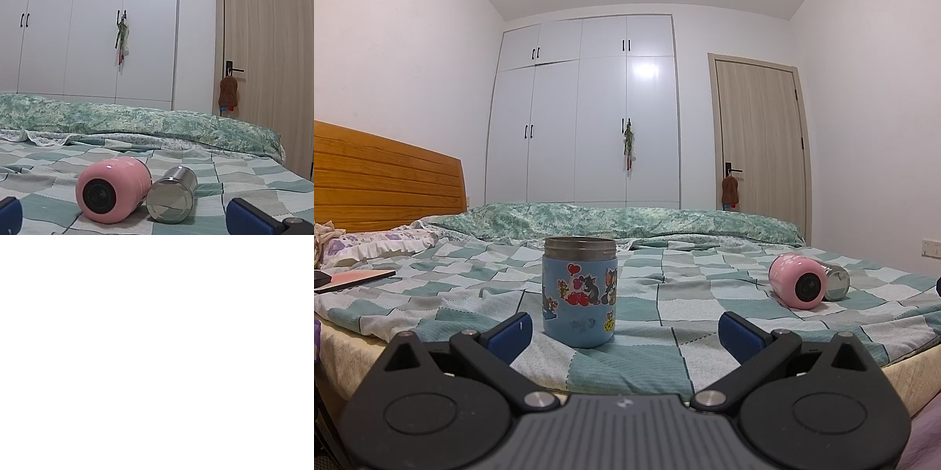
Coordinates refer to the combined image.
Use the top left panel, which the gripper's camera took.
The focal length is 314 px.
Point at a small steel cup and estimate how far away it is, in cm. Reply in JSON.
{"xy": [172, 194], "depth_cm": 40.4}
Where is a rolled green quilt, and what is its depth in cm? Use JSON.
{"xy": [104, 118], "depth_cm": 122.2}
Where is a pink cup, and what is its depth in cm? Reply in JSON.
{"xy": [114, 188], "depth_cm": 37.8}
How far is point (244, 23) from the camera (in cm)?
223.0
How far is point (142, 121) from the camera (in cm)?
118.8
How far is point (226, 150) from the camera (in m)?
1.092
